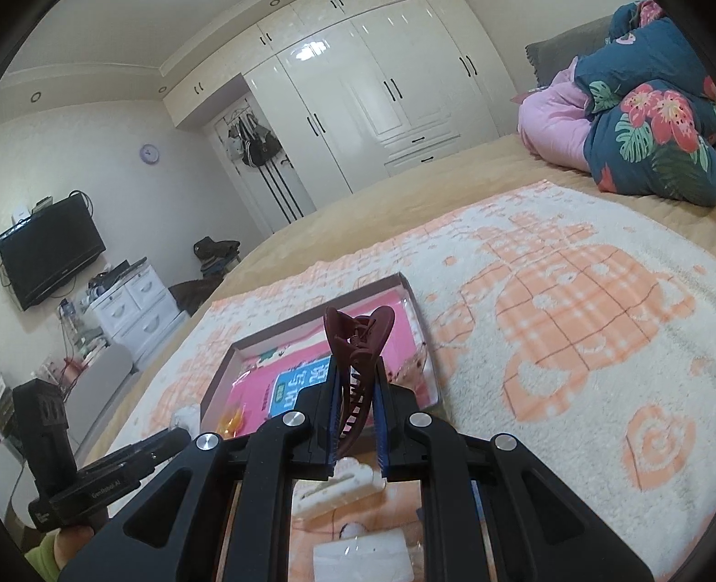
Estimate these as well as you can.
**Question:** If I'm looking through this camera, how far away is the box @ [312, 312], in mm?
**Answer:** ~411 mm

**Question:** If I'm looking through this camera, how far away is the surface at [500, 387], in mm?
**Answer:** ~199 mm

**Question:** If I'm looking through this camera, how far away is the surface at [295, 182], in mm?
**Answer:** ~3057 mm

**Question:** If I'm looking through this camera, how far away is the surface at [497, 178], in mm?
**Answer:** ~704 mm

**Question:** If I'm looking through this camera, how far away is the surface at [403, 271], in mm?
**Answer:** ~447 mm

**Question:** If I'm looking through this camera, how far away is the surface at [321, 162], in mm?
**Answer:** ~2485 mm

